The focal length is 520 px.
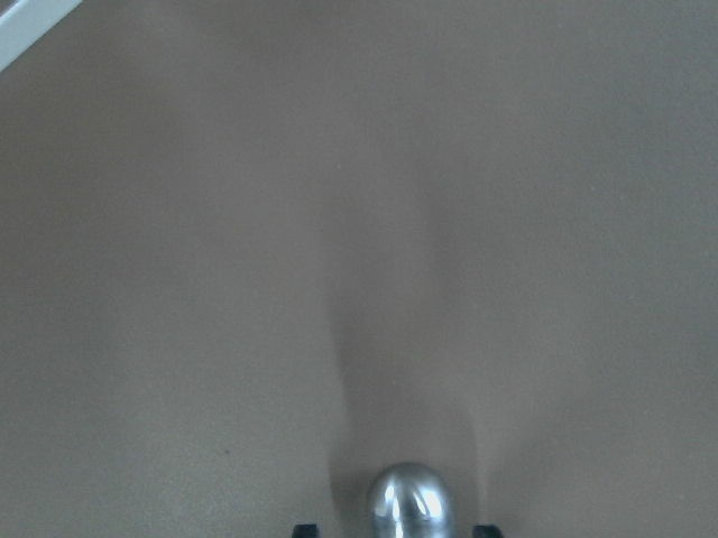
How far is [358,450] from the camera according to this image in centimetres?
15.9

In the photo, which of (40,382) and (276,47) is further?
(40,382)

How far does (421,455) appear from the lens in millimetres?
158

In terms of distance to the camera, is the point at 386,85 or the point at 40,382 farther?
the point at 40,382

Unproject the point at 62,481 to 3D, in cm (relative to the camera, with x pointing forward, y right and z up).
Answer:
(17.0, -9.7, -6.9)

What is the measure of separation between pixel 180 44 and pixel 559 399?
0.15m

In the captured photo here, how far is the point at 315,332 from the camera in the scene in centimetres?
15.5

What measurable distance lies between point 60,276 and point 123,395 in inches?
1.64

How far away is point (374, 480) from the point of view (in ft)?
0.52

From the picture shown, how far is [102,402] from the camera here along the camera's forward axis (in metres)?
0.17

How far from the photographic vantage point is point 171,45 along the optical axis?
0.481 feet

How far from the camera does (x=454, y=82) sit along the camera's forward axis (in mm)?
141

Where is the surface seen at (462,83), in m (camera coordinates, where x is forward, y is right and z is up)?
(0.141, 0.028, 0.051)

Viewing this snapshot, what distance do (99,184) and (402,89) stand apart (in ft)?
0.30

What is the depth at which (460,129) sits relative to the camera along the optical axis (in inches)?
5.63

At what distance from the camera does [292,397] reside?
6.25 inches

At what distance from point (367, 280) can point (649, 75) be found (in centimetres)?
9.3

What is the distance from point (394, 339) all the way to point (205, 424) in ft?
0.21

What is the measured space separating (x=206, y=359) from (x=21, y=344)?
0.197 feet

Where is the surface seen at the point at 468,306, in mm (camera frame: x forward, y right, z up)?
(150, 31, -10)
